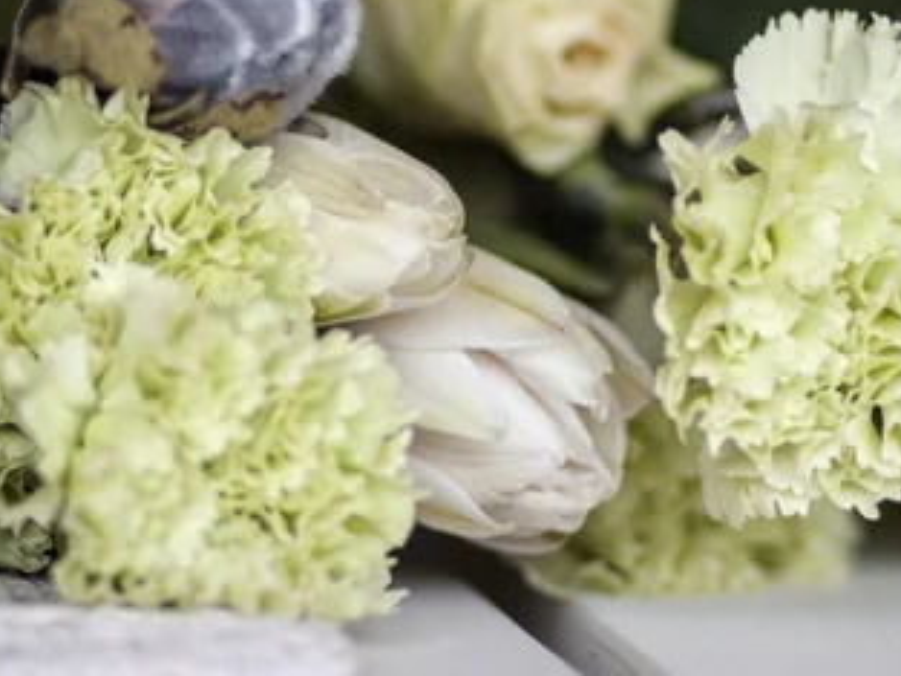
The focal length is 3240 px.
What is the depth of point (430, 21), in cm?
48.7
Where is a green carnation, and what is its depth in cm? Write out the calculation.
Position in the image: (830, 271)
Edge pixels: (795, 513), (876, 24)
Size in pixels = √((876 − 795)² + (513 − 24)²) = 496 px
Physical size ≈ 6.5 cm
Depth = focal length × physical size ÷ size in pixels = 3240 × 6.5 ÷ 496 = 42.5 cm
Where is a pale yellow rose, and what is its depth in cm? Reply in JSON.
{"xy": [519, 18], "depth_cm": 48.4}
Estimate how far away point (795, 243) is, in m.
0.42
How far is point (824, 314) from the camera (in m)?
0.42
